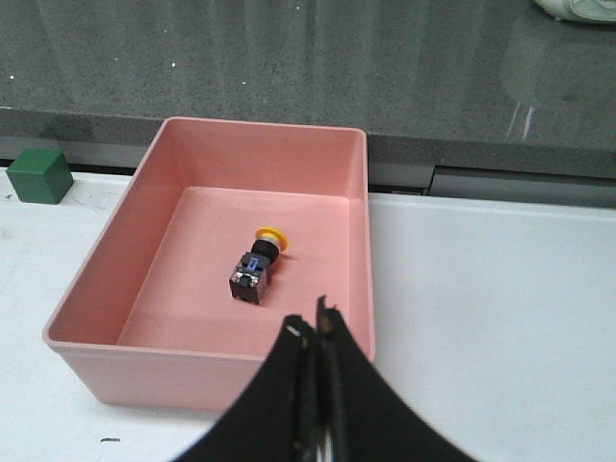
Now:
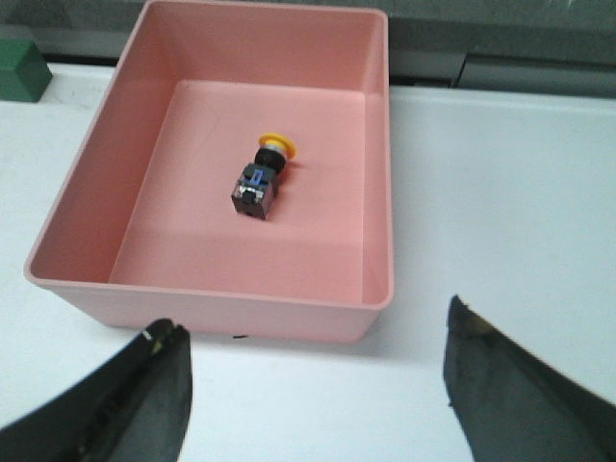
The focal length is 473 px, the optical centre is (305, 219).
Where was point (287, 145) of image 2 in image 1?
[280, 238]
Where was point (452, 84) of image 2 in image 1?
[424, 192]
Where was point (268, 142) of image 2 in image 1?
[263, 235]
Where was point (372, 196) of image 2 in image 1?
[355, 280]
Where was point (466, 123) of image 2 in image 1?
[438, 223]
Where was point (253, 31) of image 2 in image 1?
[253, 145]
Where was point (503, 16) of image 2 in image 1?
[462, 136]
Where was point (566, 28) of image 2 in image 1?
[515, 145]
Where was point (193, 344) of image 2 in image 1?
[186, 422]
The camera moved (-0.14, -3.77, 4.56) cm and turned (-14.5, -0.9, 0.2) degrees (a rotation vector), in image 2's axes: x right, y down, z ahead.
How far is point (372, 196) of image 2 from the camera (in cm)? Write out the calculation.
In image 1: (355, 280)
Lens distortion: small
Corrected for the turn = (355, 280) rotated by (14.5, 0.9, -0.2) degrees = (363, 159)
Disparity in y = 159 - 196 = -37 px
Pixels from centre = 159 - 219 = -60 px
Depth = (focal length * move down - pixels from centre * move ahead) / disparity = (473 * (-3.77) - (-60) * 4.56) / (-37) = (-1783.21 - (-273.6)) / (-37) = -1509.61 / (-37) = 40.8 cm
